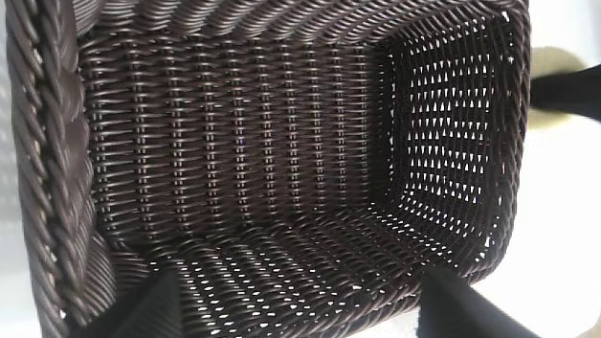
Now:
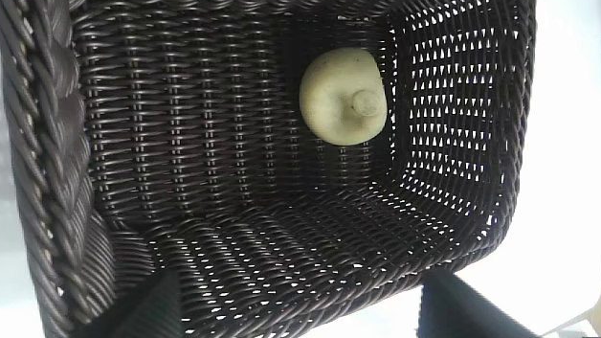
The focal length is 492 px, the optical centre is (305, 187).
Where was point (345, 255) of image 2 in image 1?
[345, 276]
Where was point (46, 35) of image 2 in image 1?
[55, 67]
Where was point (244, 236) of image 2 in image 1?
[244, 256]
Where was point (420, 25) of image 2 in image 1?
[418, 50]
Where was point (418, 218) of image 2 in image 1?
[417, 239]
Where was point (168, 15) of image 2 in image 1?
[173, 41]
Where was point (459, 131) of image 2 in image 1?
[457, 154]
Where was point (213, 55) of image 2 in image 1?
[216, 79]
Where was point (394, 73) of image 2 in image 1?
[393, 96]
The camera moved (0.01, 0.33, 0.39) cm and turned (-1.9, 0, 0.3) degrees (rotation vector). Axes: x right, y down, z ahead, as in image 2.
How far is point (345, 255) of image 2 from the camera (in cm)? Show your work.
In image 1: (345, 276)
Lens distortion: small
Without the rotation = (345, 276) rotated by (1.9, 0, -0.3) degrees = (345, 259)
Shift in y = 259 - 255 = 4 px, too small to triangulate
Depth by eye: about 28.0 cm
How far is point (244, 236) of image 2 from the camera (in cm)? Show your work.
In image 1: (244, 256)
Lens distortion: small
Without the rotation = (244, 256) rotated by (1.9, 0, -0.3) degrees = (245, 240)
Shift in y = 240 - 236 = 4 px, too small to triangulate
Depth by eye: about 28.3 cm
